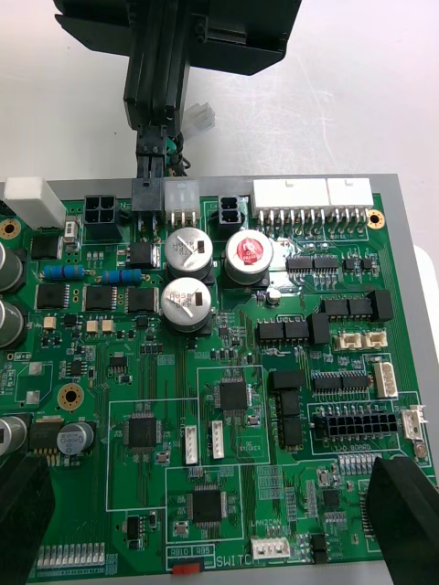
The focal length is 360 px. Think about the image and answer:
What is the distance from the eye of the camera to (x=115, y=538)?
119mm

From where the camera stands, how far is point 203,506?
12.2 centimetres

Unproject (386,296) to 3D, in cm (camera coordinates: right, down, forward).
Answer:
(6.7, 0.1, 13.8)

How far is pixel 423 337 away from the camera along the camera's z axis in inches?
5.50

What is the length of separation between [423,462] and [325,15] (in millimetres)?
470

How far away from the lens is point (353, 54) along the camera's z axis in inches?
15.34

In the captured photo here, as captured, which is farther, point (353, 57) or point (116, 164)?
point (353, 57)

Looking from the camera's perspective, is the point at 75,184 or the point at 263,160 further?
the point at 263,160

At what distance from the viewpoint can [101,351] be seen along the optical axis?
136 mm

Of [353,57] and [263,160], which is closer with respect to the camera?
[263,160]

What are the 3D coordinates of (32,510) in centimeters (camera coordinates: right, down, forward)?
(-4.3, 5.1, 8.4)

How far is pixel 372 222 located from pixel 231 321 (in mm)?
77

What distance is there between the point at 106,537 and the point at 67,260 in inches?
3.98

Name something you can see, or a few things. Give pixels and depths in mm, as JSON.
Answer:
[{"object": "circuit board", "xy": [230, 366], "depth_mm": 136}]

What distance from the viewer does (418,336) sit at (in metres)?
0.14

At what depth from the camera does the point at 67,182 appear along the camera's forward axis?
15.4cm

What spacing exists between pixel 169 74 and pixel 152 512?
0.559 feet

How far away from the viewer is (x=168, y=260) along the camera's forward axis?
12.9cm
